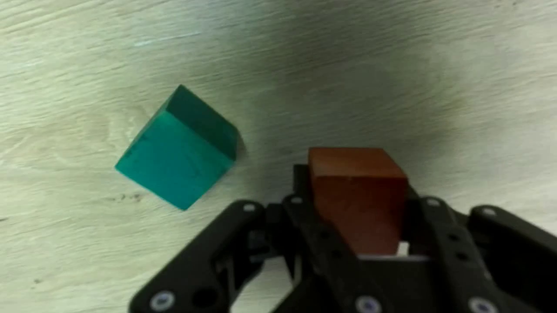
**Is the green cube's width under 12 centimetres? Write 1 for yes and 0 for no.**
1

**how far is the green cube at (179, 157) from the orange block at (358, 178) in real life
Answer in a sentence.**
The straight-line distance between the orange block at (358, 178) and the green cube at (179, 157) is 10.5 centimetres.

